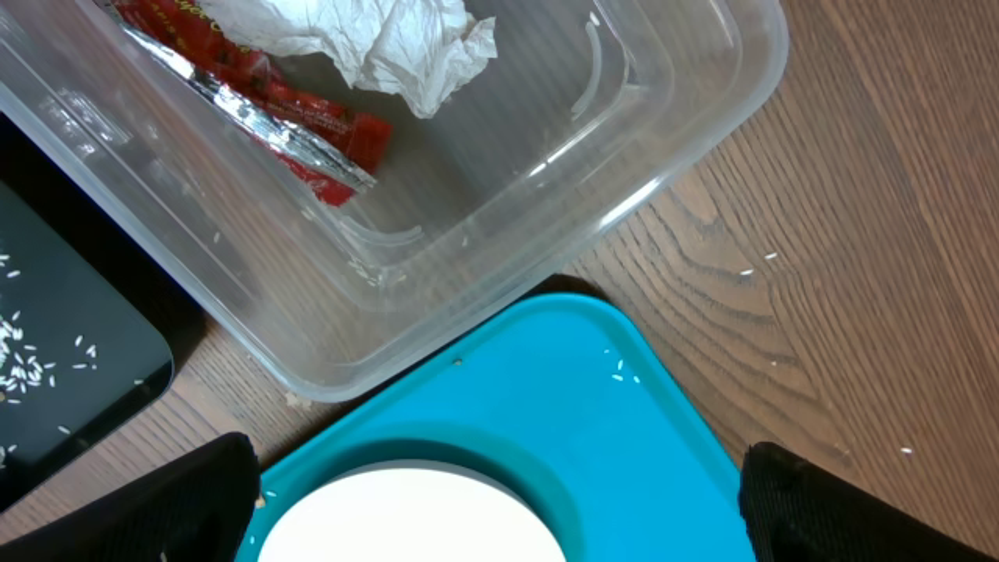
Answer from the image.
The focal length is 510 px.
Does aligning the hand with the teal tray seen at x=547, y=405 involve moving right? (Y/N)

Y

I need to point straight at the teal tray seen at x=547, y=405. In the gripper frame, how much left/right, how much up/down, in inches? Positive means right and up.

1.0, -4.6

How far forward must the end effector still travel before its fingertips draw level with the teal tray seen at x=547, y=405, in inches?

6.2

